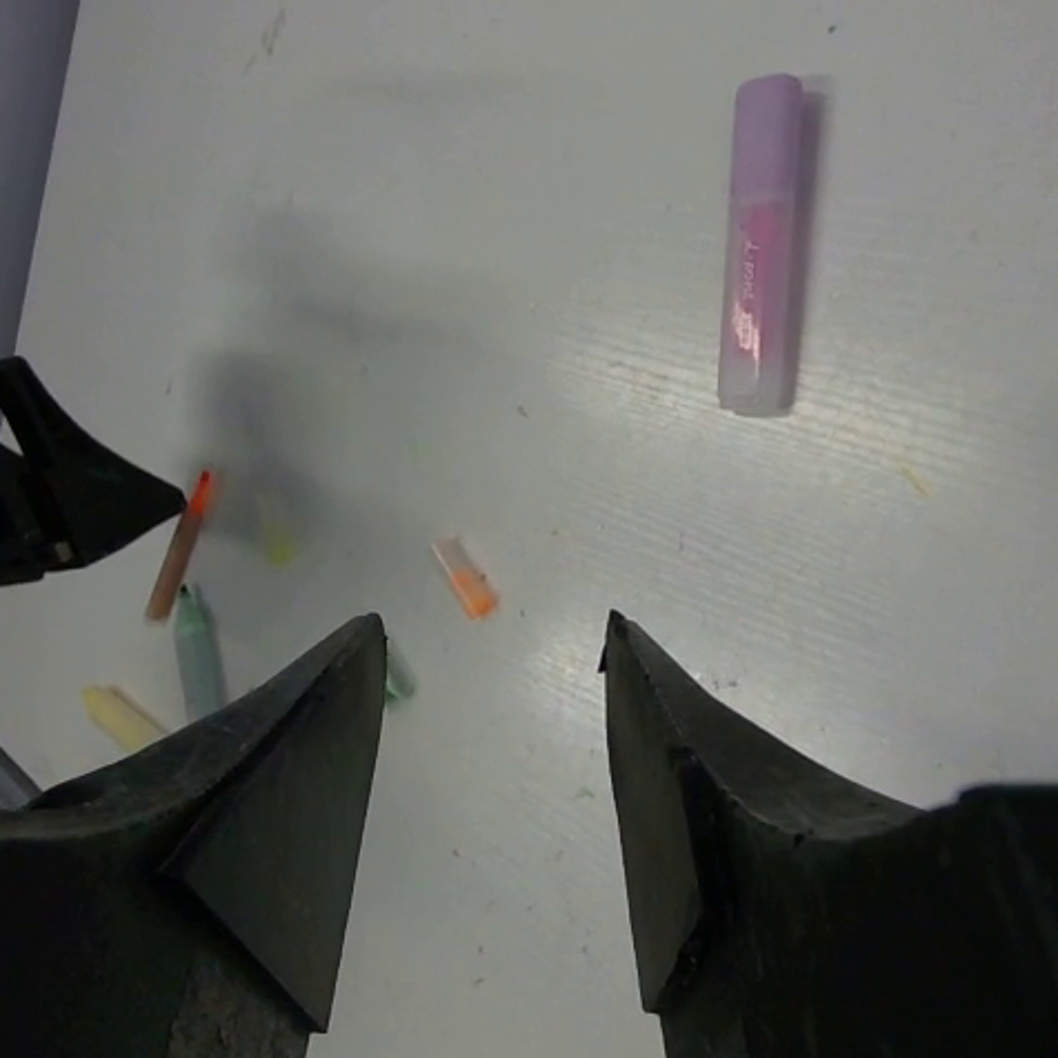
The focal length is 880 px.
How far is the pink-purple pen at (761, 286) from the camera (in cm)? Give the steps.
Actual size ≈ 11.9 cm
Endpoints: (754, 417), (774, 75)
Size in pixels = √((774 - 754)² + (417 - 75)²) = 343 px
Distance from the camera = focal length × actual size / size in pixels = 880 × 11.9 / 343 = 30.5 cm
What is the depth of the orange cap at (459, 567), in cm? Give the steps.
Actual size ≈ 4.1 cm
Endpoints: (443, 539), (488, 616)
Size in pixels = √((488 - 443)² + (616 - 539)²) = 89 px
Distance from the camera = focal length × actual size / size in pixels = 880 × 4.1 / 89 = 40.5 cm
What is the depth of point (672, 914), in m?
0.081
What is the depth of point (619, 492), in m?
0.354
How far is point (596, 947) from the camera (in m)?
0.353
